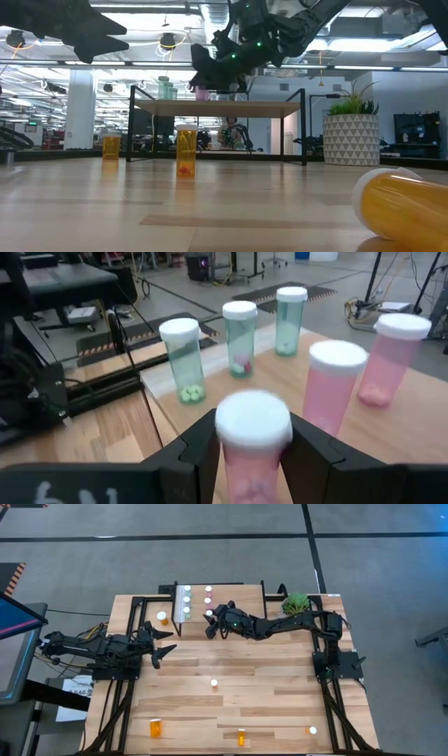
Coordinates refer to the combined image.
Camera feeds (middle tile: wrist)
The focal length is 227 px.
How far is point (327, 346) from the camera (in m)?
0.12
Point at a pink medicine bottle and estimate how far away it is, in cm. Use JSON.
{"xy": [252, 461], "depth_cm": 8.2}
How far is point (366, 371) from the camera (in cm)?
16.2
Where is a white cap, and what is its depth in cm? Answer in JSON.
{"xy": [252, 424], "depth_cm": 8.3}
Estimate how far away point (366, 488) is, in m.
0.04
